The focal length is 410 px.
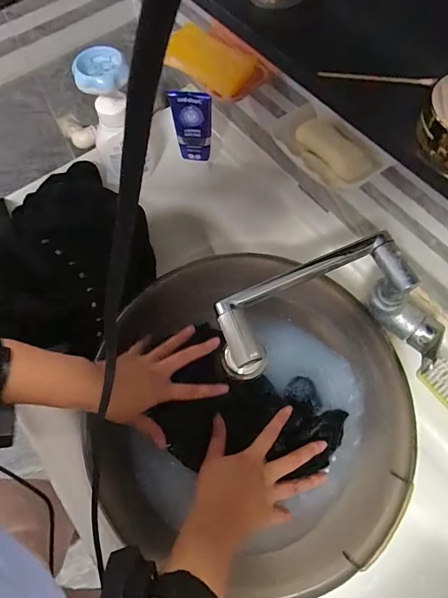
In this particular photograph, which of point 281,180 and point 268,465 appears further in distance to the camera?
point 281,180

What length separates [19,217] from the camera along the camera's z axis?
0.55 metres

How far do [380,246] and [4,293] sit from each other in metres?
0.46

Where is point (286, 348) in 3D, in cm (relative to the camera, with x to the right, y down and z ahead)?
(8.8, 6.9, 56.8)

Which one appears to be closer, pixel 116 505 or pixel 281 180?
pixel 116 505

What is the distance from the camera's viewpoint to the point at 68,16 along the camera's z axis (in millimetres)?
688

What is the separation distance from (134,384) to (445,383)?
367mm

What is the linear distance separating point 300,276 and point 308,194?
10.03 inches

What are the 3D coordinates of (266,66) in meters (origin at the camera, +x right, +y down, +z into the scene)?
(0.055, -0.303, 0.530)

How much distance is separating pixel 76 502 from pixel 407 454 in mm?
400

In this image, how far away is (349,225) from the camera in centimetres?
57.4

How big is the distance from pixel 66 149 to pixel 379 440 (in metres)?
0.77

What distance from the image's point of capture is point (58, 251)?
515mm

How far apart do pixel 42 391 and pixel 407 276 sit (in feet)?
1.22

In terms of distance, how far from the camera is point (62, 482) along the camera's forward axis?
1.693 ft

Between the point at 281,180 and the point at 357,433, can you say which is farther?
the point at 281,180

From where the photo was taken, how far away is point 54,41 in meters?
0.70

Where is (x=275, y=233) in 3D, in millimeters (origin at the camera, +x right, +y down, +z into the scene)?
(78, -99, 622)

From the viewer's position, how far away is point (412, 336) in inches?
18.22

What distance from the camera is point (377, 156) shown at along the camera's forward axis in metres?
0.45

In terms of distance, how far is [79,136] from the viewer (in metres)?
0.80

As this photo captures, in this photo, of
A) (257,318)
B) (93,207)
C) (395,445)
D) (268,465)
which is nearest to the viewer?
(395,445)

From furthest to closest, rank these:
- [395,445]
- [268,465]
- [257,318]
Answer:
[257,318] > [268,465] > [395,445]
